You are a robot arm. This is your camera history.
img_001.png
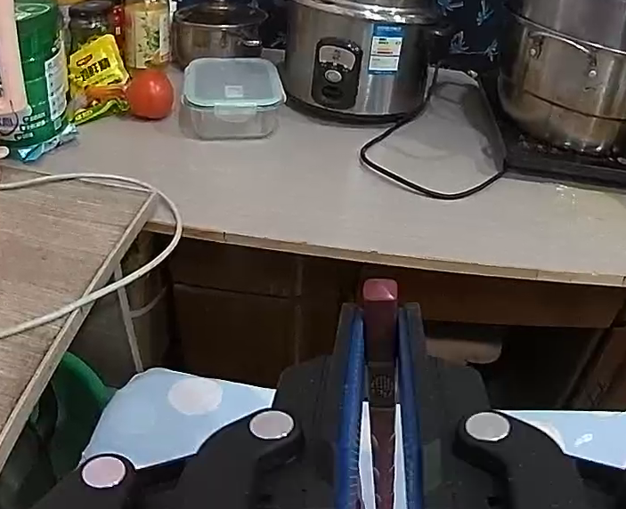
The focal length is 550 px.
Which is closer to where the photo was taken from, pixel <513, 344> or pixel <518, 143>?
pixel <518, 143>
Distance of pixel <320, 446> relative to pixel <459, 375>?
3.1 cm
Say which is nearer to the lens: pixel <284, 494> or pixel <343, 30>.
pixel <284, 494>
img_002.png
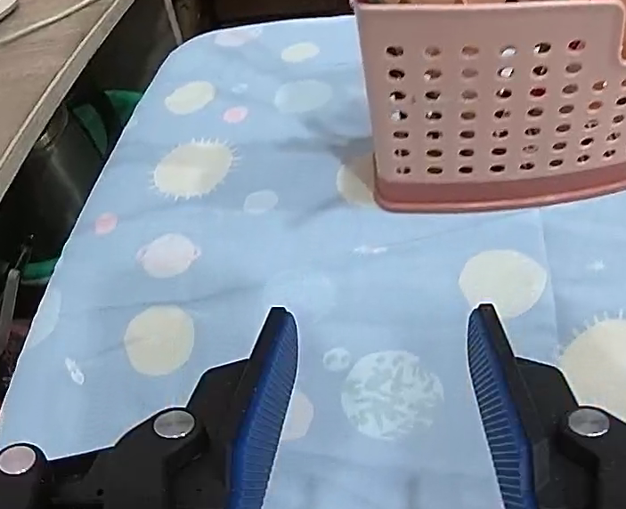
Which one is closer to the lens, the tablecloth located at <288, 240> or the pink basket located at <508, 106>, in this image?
the pink basket
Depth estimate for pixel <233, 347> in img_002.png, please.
30.8 cm
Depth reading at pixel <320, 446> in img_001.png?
8.3 cm
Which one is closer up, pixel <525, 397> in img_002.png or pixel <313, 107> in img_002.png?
pixel <525, 397> in img_002.png
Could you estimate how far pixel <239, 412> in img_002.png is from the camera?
9.0 cm
